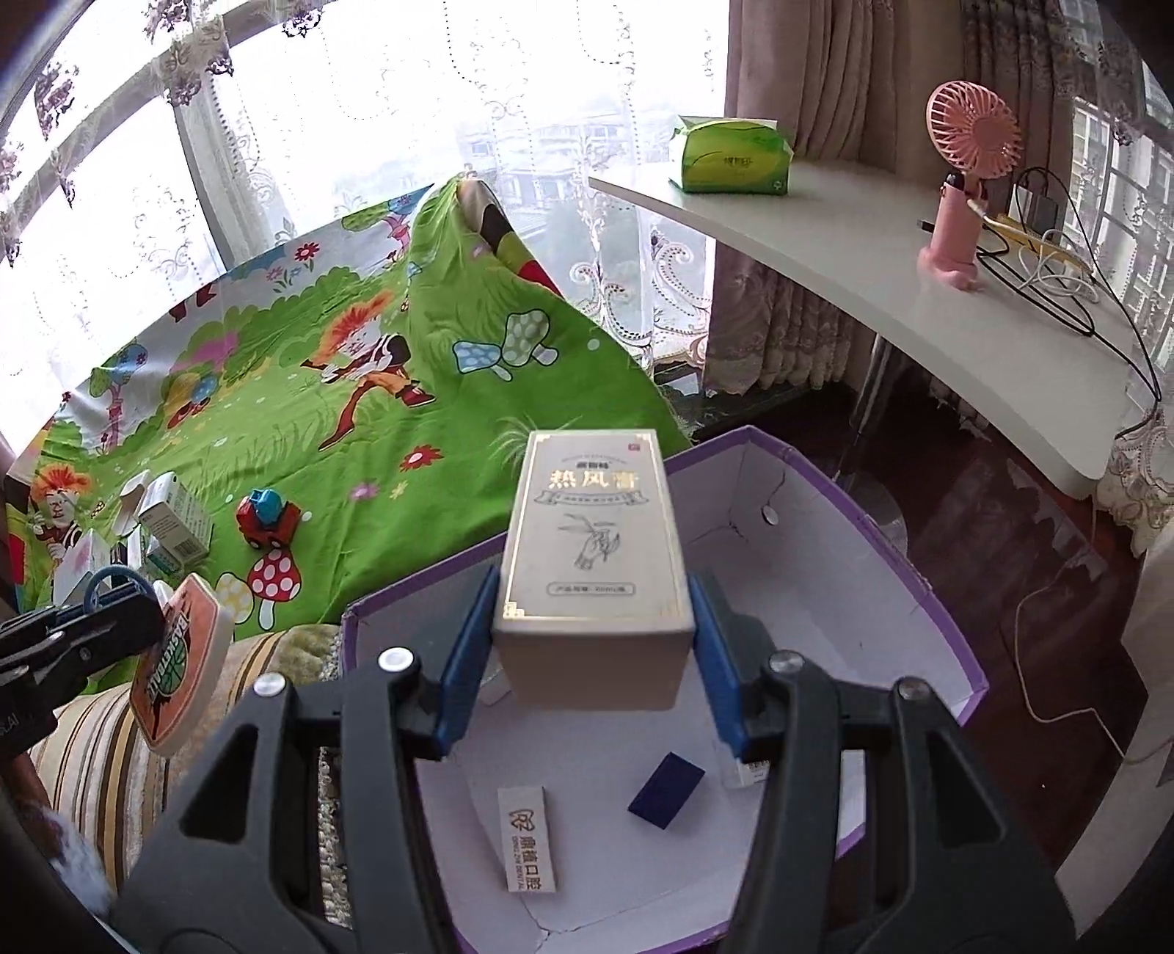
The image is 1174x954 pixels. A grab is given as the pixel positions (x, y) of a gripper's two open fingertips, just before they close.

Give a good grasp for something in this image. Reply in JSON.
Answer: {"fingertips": [[632, 774], [699, 808]]}

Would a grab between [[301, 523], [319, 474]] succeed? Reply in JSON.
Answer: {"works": false, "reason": "slips"}

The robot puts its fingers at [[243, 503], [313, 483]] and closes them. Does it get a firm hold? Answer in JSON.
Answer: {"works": false, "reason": "misses"}

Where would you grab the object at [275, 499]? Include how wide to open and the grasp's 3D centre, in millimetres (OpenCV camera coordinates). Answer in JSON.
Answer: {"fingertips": [[235, 529], [308, 508]], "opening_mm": 84, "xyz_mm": [-256, 50, 286]}

